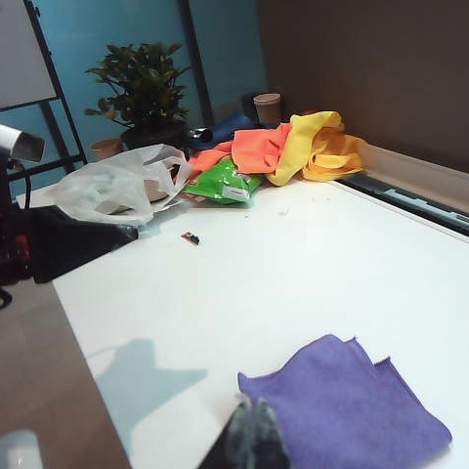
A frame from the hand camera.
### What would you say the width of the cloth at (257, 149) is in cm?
11.2 cm.

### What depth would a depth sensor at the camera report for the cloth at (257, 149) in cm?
97.8 cm.

